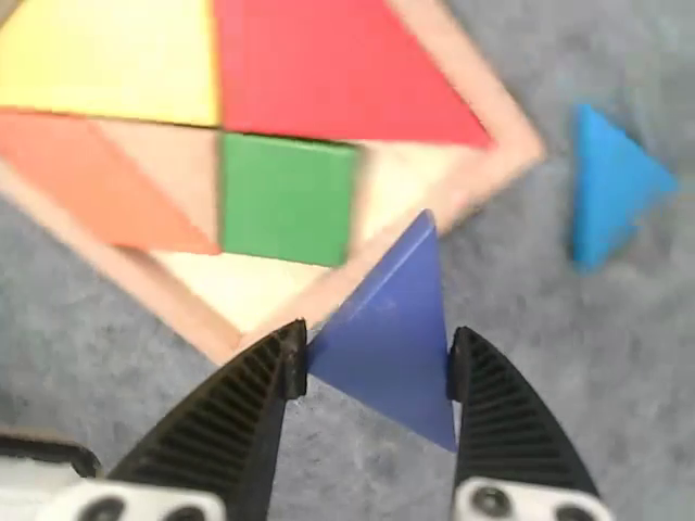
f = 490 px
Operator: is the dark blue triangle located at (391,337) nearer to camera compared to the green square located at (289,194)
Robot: Yes
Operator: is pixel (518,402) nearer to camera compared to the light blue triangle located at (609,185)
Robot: Yes
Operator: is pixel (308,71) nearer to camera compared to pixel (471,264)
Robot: Yes
